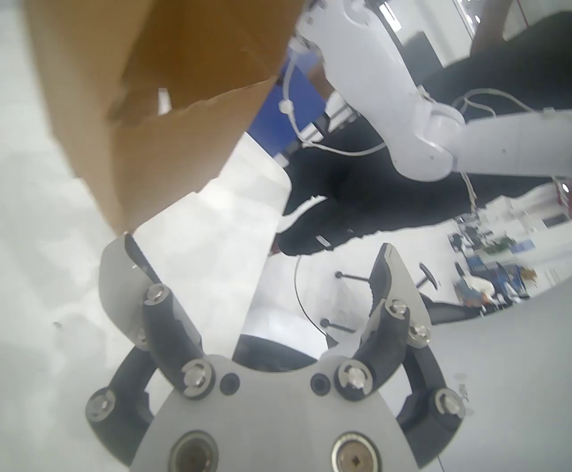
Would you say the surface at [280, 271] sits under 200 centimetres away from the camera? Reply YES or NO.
YES

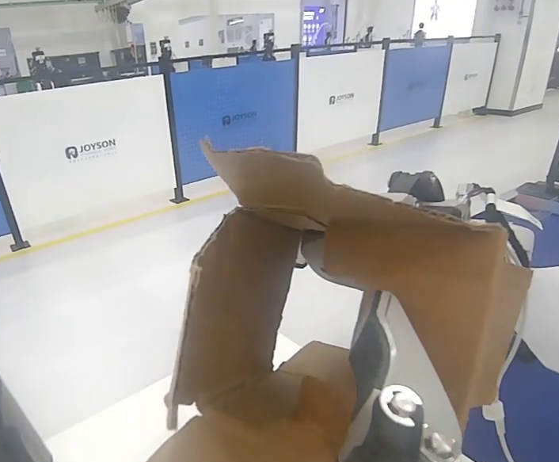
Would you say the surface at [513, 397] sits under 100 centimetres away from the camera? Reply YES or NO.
YES

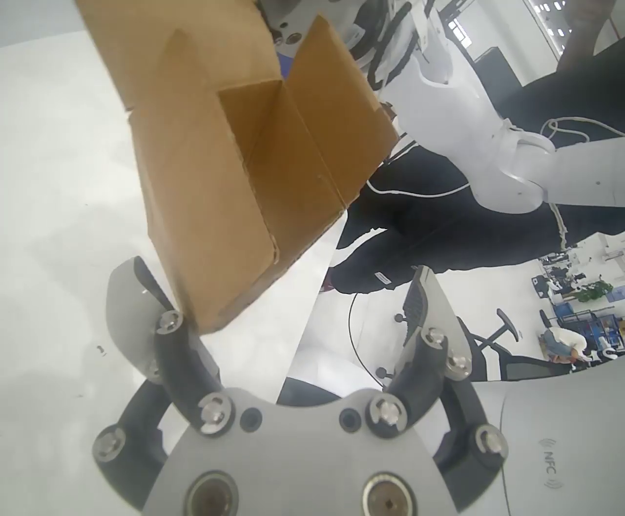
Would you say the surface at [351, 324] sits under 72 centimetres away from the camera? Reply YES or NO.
NO

